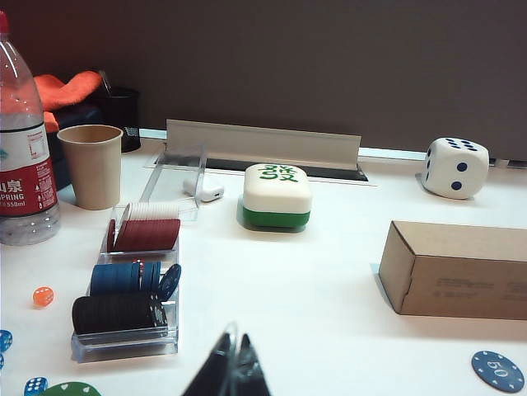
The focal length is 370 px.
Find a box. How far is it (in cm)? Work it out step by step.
Position in the image: (441, 270)
Edge pixels: (451, 316), (455, 225)
Size in pixels = sqrt((455 - 451)^2 + (316 - 225)^2) = 91 px
Physical size: about 8.9 cm
Distance = focal length * physical size / size in pixels = 370 * 8.9 / 91 = 36.2 cm
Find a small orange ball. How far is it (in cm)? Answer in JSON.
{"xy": [43, 296], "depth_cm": 32.8}
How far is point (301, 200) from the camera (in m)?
0.456
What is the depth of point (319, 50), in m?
0.681
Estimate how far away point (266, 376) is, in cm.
28.4
